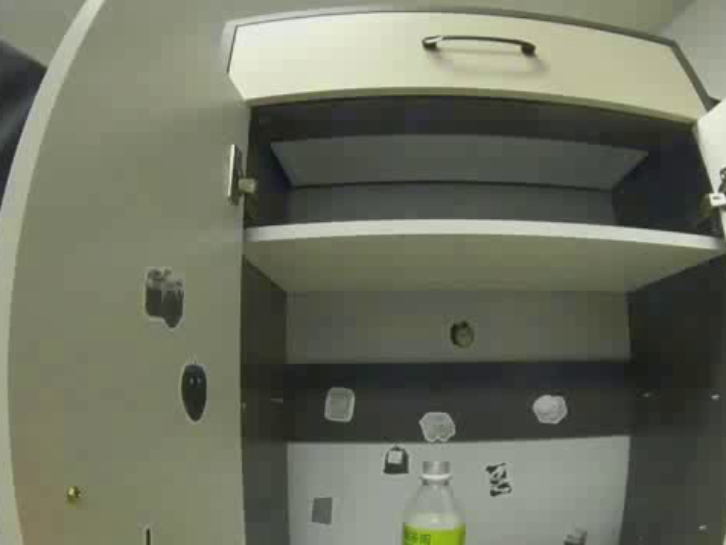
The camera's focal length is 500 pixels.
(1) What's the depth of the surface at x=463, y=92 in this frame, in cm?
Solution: ~45 cm
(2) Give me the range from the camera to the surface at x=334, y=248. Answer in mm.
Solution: ~466 mm
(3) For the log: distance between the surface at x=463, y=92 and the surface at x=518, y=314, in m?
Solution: ~0.35 m
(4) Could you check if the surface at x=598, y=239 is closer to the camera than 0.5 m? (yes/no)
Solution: Yes
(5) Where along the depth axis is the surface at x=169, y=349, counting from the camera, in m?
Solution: ~0.26 m
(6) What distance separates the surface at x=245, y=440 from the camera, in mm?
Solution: ~414 mm
